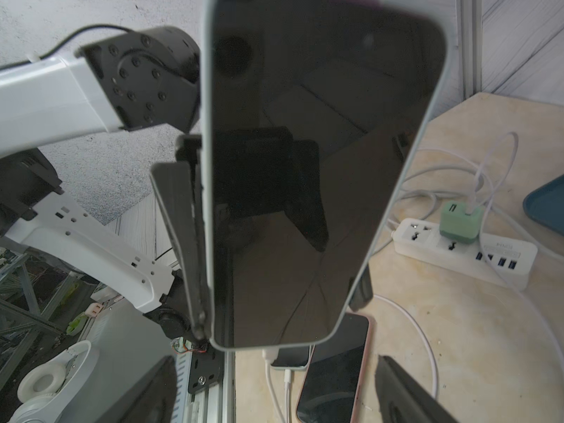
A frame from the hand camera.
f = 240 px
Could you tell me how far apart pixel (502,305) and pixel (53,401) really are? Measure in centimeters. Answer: Around 87.0 cm.
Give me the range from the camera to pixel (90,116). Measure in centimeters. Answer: Around 19.7 cm.
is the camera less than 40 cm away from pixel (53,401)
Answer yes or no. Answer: No.
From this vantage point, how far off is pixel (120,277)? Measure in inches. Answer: Around 12.8 in.
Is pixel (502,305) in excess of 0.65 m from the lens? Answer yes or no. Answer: No.
